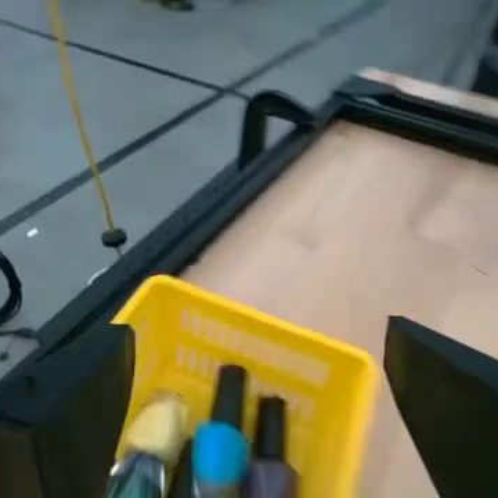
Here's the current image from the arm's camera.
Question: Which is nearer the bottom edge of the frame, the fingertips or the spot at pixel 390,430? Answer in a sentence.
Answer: The spot at pixel 390,430 is closer to the bottom edge than the fingertips.

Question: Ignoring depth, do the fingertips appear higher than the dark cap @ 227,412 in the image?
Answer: Yes.

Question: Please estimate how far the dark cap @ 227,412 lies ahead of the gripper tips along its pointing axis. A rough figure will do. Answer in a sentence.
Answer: Only counting the approach direction, the dark cap @ 227,412 is forward of the fingertip plane by 7 centimetres.

